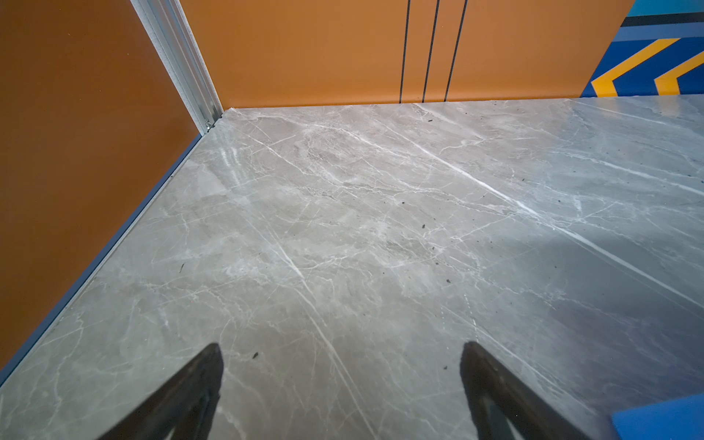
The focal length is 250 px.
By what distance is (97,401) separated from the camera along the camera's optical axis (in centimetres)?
15.7

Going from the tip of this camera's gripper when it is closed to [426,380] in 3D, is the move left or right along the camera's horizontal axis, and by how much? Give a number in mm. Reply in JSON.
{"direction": "right", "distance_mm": 51}

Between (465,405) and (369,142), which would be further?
(369,142)

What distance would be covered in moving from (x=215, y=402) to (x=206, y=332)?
4.25 inches

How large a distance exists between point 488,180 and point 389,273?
0.494 ft

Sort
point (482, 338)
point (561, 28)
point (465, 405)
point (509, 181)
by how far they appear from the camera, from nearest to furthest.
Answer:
point (465, 405), point (482, 338), point (509, 181), point (561, 28)

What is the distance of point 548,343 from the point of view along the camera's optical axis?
0.16 m

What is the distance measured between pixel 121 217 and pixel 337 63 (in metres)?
0.36

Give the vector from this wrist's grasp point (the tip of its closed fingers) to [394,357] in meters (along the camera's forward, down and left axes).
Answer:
(0.065, 0.035, -0.033)

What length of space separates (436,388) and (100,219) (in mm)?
381

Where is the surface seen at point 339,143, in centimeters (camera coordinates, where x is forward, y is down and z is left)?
(32.2, -8.7, 0.6)

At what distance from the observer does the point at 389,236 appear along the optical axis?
221 mm

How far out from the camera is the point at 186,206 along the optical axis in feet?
0.88

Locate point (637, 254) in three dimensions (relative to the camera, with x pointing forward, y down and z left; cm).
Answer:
(19.2, 2.8, -22.8)

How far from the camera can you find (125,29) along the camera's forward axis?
0.31m

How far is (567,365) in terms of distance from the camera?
149 millimetres

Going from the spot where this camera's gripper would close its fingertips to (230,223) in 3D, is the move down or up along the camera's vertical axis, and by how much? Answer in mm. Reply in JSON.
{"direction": "up", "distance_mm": 44}

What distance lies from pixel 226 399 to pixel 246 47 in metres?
0.43

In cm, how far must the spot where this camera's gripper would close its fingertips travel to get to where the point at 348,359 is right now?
7.6

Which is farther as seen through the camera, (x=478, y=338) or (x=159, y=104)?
(x=159, y=104)

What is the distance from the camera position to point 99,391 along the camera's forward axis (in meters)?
0.16

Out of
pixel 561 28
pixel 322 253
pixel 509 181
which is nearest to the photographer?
pixel 322 253

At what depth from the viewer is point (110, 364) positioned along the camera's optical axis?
0.560 feet

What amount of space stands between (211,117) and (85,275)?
28.3cm

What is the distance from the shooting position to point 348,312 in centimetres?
18.1

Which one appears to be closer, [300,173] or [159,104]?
[300,173]

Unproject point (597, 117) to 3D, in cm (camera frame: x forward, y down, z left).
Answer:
(31.5, -11.7, -32.4)
